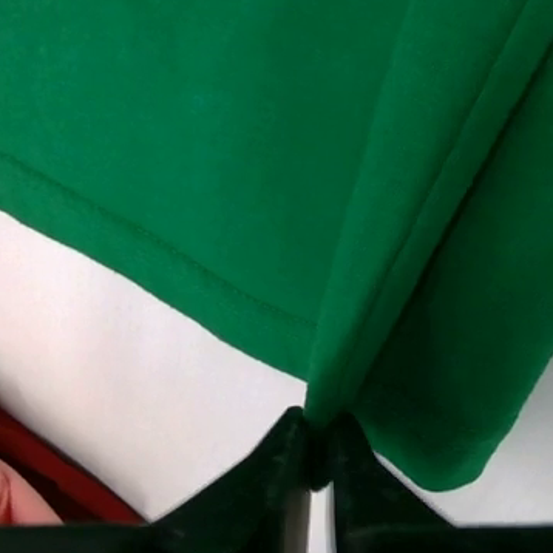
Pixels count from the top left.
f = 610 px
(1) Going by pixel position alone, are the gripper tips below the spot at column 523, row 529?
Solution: No
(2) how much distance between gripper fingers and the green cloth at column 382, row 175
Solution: Approximately 59 millimeters
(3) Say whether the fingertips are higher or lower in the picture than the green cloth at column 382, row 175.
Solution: Lower
